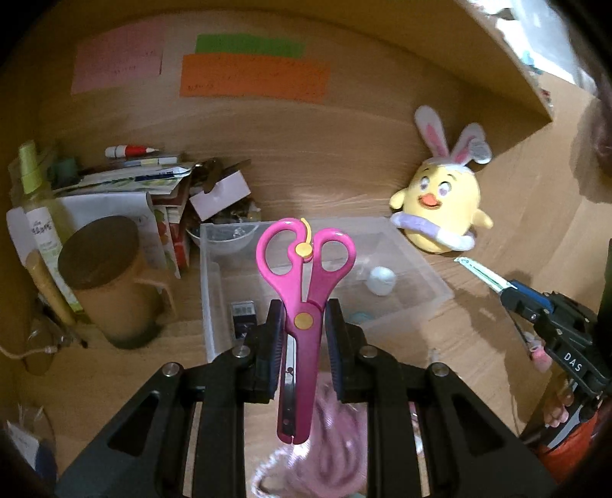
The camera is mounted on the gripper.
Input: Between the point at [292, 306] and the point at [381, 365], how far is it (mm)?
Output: 57 millimetres
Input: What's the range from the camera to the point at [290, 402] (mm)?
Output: 86 millimetres
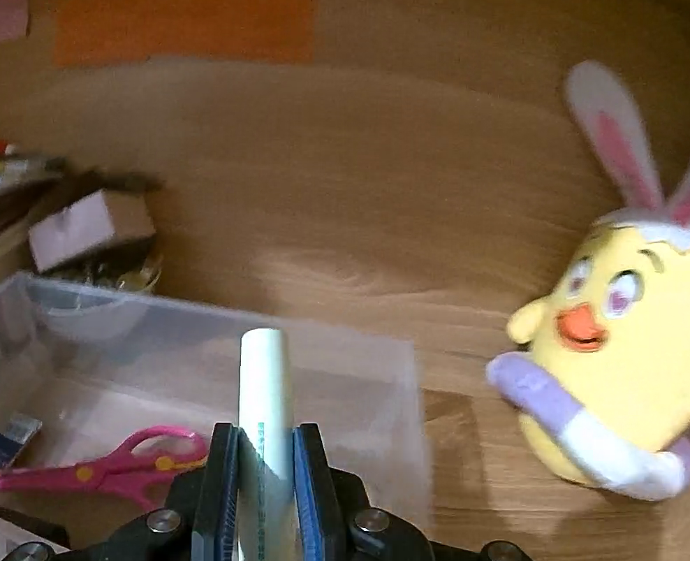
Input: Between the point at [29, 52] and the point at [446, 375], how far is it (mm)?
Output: 440 millimetres
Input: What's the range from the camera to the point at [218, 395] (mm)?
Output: 252 millimetres
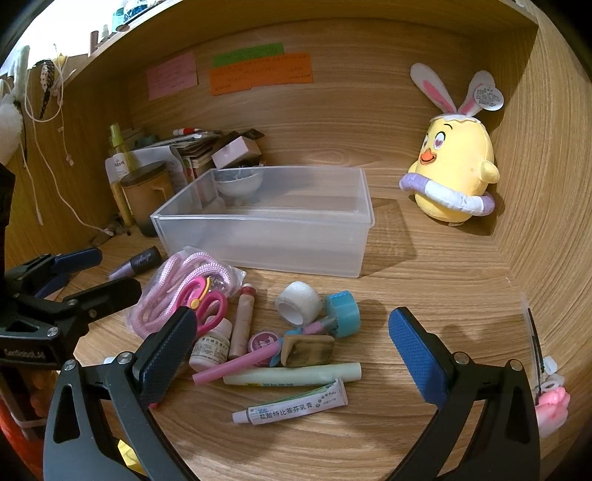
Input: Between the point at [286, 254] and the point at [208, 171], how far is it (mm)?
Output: 224 millimetres
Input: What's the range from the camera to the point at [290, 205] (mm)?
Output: 376 millimetres
